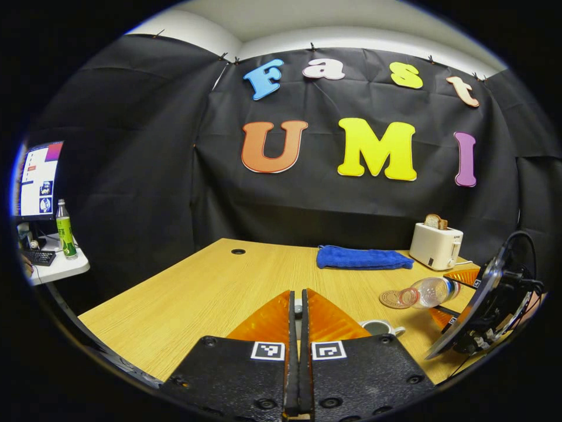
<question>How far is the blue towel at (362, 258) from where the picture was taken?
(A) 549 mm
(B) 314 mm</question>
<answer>A</answer>
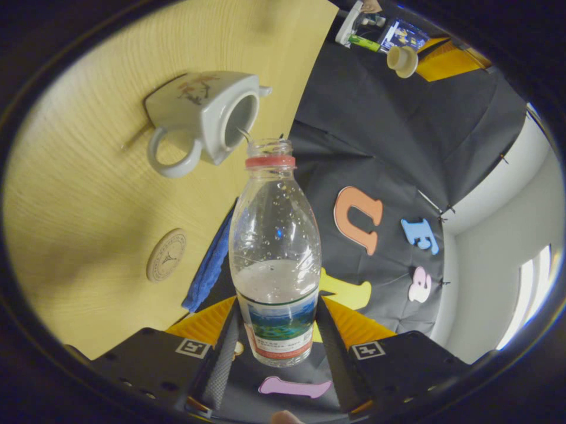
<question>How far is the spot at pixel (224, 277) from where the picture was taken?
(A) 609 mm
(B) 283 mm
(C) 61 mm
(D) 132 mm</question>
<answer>A</answer>
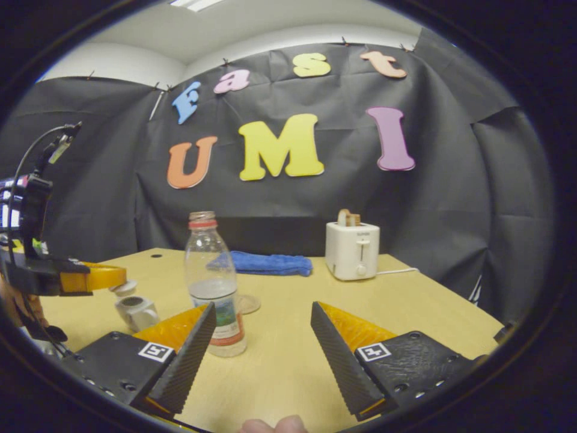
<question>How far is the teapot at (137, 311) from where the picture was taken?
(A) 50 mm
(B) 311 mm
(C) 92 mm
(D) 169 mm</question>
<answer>D</answer>
